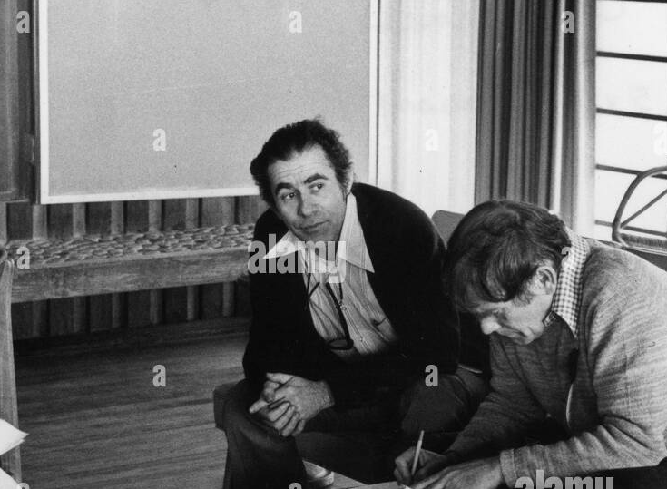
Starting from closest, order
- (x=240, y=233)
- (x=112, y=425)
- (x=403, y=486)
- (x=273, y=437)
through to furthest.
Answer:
(x=403, y=486) → (x=273, y=437) → (x=112, y=425) → (x=240, y=233)

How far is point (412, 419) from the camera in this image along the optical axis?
3.34m

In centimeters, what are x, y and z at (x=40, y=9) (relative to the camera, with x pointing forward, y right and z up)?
(542, -110, 88)

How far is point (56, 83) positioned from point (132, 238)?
0.68 meters

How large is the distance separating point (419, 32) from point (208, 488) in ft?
9.46

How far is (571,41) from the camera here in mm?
6373

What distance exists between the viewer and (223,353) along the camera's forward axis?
6.08 metres

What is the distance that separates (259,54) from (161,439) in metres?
1.86

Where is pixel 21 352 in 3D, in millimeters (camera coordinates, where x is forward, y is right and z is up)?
(5890, -1287, -445)

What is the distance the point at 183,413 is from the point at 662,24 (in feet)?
8.75

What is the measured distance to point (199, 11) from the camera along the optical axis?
578cm

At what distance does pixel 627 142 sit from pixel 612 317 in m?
3.95

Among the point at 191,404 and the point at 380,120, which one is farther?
the point at 380,120

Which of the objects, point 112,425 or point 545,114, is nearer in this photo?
point 112,425

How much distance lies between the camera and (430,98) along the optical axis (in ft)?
21.6

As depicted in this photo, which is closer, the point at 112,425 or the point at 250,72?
the point at 112,425

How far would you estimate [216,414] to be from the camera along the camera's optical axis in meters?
3.69

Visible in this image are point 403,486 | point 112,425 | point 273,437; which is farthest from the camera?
point 112,425

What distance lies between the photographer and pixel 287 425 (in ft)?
10.8

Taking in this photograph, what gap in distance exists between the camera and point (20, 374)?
5.63 metres

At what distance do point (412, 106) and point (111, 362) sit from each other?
180 centimetres

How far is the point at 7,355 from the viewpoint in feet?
10.7

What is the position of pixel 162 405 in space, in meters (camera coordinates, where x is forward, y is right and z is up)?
(5.22, -0.62, -0.59)
